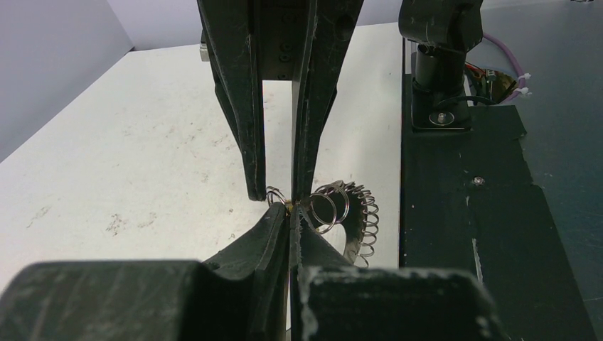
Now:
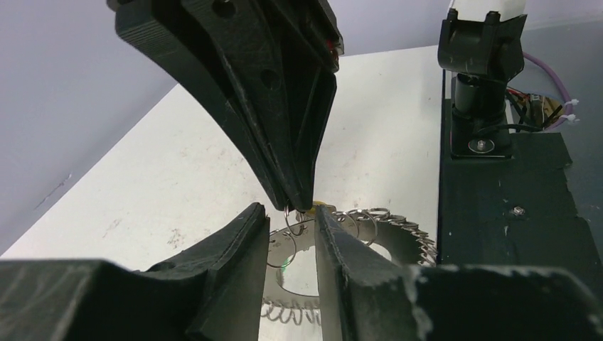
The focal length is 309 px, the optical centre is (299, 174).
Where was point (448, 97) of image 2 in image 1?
[408, 72]
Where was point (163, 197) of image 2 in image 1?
[102, 180]
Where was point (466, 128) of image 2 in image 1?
[427, 101]
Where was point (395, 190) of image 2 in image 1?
[357, 164]
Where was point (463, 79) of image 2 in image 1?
[423, 49]
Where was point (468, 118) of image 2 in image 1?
[428, 92]
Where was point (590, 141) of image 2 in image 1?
[542, 113]
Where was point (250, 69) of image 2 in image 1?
moved
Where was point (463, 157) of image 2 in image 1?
[424, 130]
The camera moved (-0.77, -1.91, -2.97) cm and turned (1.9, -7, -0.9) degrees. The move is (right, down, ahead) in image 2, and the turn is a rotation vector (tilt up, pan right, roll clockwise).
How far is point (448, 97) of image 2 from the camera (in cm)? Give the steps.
Match in image 1: (408, 72)
Lens distortion: small
With the camera's turn undone = (408, 72) rotated by (-1.9, 7, 0.9) degrees = (453, 80)
Shift in y = 80 − 97 = -17 px
Pixels from centre = 80 − 174 = -94 px
Depth = (focal length × move down − pixels from centre × move ahead) / shift = (309 × (-1.91) − (-94) × (-2.97)) / (-17) = (-590.19 − 279.18) / (-17) = -869.37 / (-17) = 51.1 cm
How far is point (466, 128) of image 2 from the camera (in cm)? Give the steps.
Match in image 1: (427, 101)
Lens distortion: small
With the camera's turn undone = (427, 101) rotated by (-1.9, 7, 0.9) degrees = (474, 110)
Shift in y = 110 − 128 = -18 px
Pixels from centre = 110 − 174 = -64 px
Depth = (focal length × move down − pixels from centre × move ahead) / shift = (309 × (-1.91) − (-64) × (-2.97)) / (-18) = (-590.19 − 190.08) / (-18) = -780.27 / (-18) = 43.3 cm
